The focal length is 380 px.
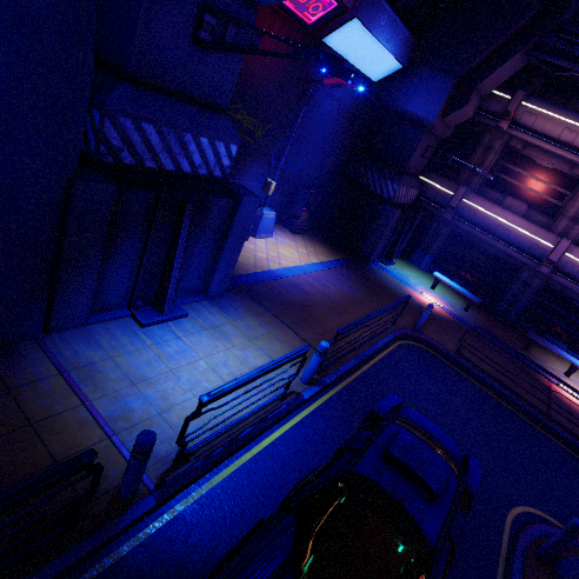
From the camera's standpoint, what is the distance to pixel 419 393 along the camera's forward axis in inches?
390

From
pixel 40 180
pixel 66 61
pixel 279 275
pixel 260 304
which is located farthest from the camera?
pixel 279 275

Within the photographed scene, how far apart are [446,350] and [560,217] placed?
30.9 ft

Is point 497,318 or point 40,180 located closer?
point 40,180

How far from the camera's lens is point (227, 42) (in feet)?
20.1

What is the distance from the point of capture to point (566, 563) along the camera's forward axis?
614 cm

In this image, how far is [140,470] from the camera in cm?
474

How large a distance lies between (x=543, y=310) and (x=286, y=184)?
44.8 feet

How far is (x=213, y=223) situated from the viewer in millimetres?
8307

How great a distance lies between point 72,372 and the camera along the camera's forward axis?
20.7ft

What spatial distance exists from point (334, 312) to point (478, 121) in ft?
43.6

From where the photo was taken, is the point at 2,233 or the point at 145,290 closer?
the point at 2,233

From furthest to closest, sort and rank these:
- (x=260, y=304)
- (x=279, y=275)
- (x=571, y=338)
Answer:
(x=571, y=338) > (x=279, y=275) > (x=260, y=304)

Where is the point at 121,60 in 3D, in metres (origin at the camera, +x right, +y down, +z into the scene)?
(-2.59, -3.59, 6.09)

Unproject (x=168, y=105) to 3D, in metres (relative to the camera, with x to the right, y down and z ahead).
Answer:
(-2.06, -3.21, 6.71)

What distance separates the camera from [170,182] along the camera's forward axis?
738 centimetres

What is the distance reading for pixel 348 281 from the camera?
46.7 feet

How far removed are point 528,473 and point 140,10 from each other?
478 inches

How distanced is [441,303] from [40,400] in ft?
49.4

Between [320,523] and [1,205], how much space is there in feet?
17.9

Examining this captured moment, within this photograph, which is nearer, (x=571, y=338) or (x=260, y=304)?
(x=260, y=304)

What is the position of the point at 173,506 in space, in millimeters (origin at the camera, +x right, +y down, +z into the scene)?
(-1530, 2921, 5314)

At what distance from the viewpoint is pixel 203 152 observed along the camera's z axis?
300 inches
